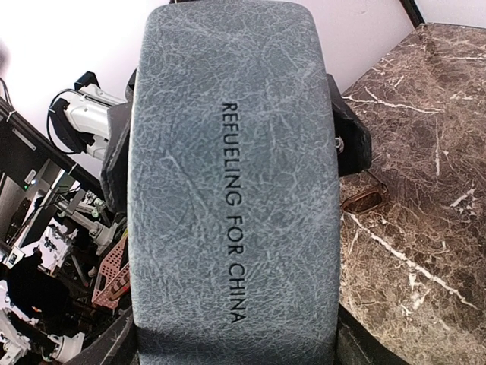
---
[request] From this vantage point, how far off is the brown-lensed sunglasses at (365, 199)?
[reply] 327 mm
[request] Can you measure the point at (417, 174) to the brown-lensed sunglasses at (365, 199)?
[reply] 90 mm
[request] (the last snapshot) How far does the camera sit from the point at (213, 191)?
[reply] 73 mm
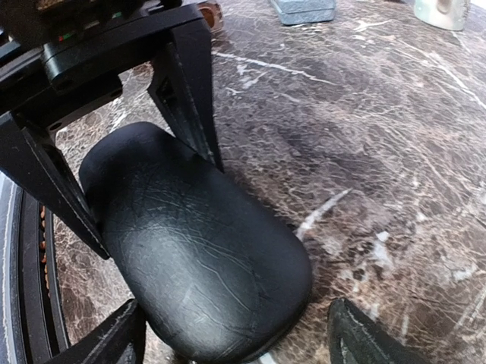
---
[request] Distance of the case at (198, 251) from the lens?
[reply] 83 mm
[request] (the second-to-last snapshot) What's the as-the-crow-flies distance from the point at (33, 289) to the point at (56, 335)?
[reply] 1825 mm
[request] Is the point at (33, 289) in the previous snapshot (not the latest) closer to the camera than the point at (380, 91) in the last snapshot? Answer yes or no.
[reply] no
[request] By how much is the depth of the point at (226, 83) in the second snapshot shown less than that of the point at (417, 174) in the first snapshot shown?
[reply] 94 mm
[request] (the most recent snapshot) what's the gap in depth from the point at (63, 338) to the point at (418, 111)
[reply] 37 mm
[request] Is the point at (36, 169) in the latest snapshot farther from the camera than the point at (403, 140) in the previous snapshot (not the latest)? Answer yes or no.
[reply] no
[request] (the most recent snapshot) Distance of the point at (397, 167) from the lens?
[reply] 129 mm
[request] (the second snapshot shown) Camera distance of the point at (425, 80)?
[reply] 164 mm
